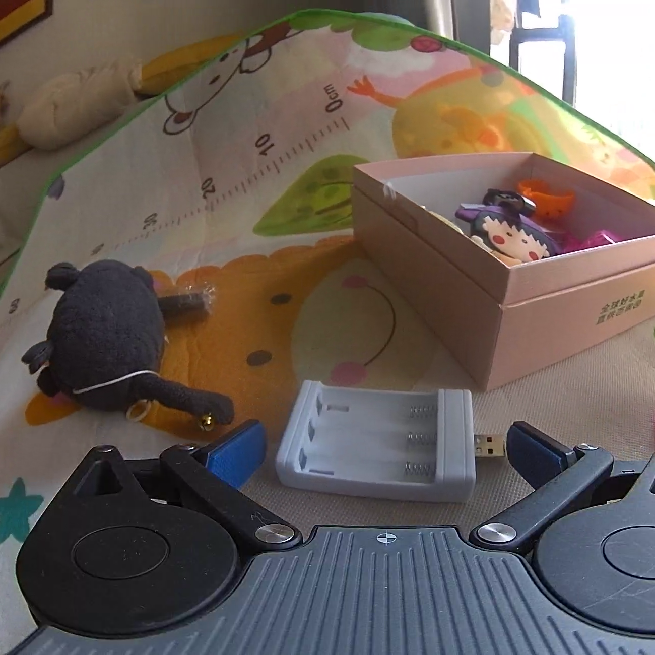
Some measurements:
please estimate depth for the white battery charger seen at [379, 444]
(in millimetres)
approx. 151 millimetres

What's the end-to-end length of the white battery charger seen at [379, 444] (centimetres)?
approx. 7.6 centimetres

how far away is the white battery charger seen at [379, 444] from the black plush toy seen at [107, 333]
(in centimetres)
approx. 14.0 centimetres

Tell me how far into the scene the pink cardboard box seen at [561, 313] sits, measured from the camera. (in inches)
approx. 6.5 inches

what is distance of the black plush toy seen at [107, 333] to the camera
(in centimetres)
approx. 14.8 centimetres

